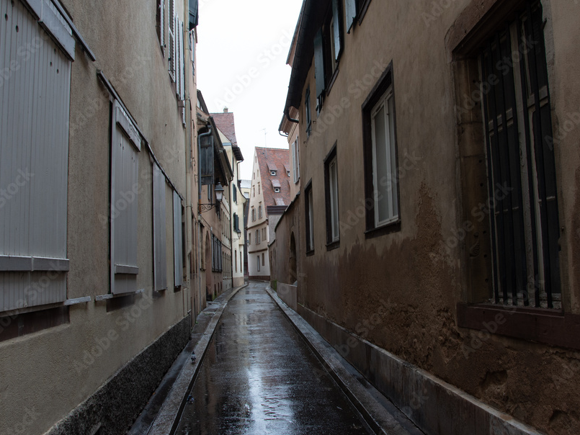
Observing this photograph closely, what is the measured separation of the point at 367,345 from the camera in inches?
264

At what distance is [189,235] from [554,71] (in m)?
10.6

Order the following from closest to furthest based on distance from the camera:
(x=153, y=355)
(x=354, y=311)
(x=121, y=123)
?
(x=121, y=123) < (x=153, y=355) < (x=354, y=311)

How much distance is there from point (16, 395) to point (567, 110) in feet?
10.1

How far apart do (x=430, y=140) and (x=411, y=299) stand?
1.61 meters

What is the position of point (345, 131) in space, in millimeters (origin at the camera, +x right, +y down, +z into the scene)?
(897, -1390, 8473)

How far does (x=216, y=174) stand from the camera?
2539 cm

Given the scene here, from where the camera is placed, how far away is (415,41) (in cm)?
501

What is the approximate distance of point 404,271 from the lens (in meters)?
5.39

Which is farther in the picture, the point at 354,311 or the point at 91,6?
the point at 354,311

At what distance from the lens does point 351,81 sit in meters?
7.99

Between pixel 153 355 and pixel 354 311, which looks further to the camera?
pixel 354 311

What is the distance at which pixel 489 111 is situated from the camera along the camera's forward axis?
3.87 meters

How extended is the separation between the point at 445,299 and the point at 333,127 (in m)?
5.79

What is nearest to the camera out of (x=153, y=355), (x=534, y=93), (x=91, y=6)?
(x=534, y=93)

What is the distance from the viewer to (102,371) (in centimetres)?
407

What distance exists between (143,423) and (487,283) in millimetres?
3371

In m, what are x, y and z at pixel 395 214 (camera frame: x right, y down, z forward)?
(1.23, -0.03, 6.12)

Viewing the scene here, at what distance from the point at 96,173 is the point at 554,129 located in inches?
127

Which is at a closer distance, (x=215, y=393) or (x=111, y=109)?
(x=111, y=109)

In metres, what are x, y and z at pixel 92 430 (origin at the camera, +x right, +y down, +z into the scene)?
(-1.35, 1.46, 3.63)

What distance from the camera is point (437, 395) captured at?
4.29 m

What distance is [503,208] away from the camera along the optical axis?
145 inches
